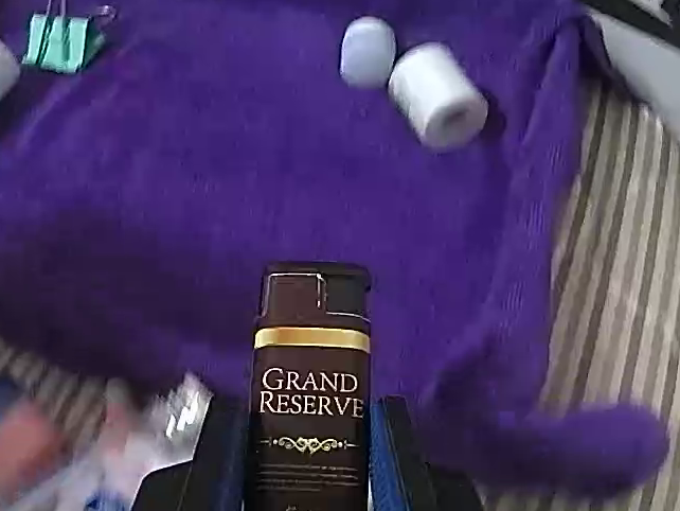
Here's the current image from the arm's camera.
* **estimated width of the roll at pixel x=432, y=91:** 1.1 in
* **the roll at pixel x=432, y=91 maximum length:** 1.7 in
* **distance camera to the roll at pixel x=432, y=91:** 9.5 in
